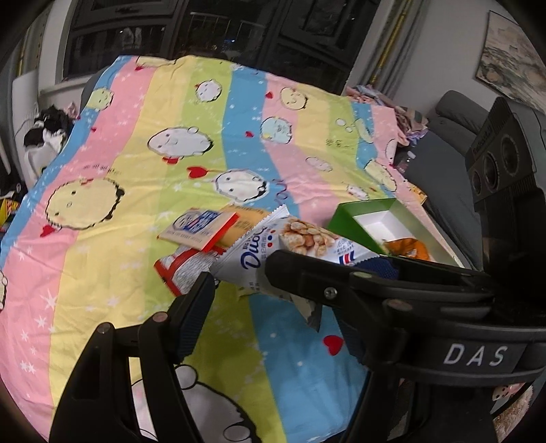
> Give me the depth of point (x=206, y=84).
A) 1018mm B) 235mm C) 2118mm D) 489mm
D)
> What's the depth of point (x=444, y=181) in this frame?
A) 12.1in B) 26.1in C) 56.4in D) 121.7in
B)
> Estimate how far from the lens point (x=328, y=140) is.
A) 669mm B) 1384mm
A)
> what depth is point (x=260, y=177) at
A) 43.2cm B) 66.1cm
A)
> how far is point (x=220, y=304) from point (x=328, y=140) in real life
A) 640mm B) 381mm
A)
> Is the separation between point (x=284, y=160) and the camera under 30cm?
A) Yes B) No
B)
